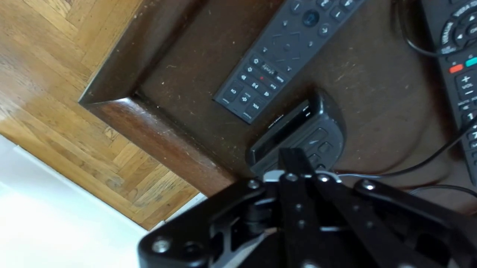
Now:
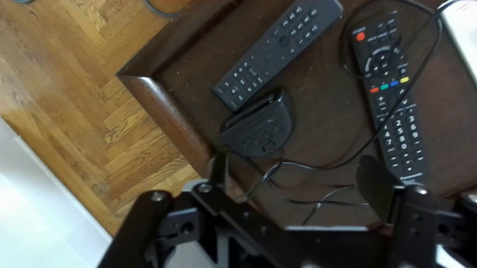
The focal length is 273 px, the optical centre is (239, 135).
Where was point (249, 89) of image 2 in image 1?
[266, 93]
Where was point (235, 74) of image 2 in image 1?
[243, 77]
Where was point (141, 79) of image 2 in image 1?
[115, 102]
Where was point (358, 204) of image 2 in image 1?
hidden
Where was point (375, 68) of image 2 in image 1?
[459, 37]
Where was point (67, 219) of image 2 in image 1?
[90, 218]
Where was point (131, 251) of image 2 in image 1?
on the gripper
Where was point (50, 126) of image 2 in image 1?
[46, 131]
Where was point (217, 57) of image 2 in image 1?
[213, 54]
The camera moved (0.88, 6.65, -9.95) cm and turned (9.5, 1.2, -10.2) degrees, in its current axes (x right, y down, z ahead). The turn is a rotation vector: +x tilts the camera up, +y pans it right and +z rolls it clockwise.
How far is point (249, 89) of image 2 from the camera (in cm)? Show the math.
Same point in image 1: (266, 93)
Lens distortion: small
Without the rotation = (266, 93) rotated by (-9.5, -1.2, 10.2) degrees = (263, 143)
Shift in y = 143 - 89 = 54 px
Pixels from centre = 143 - 135 = 8 px
Depth = (focal length * move down - pixels from centre * move ahead) / shift = (273 * 6.65 - 8 * (-9.95)) / 54 = (1815.45 - (-79.6)) / 54 = 1895.05 / 54 = 35.1 cm
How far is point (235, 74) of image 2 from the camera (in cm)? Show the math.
Same point in image 1: (243, 77)
Lens distortion: small
Without the rotation = (243, 77) rotated by (-9.5, -1.2, 10.2) degrees = (243, 124)
Shift in y = 124 - 74 = 50 px
Pixels from centre = 124 - 135 = -11 px
Depth = (focal length * move down - pixels from centre * move ahead) / shift = (273 * 6.65 - (-11) * (-9.95)) / 50 = (1815.45 - 109.45) / 50 = 1706 / 50 = 34.1 cm
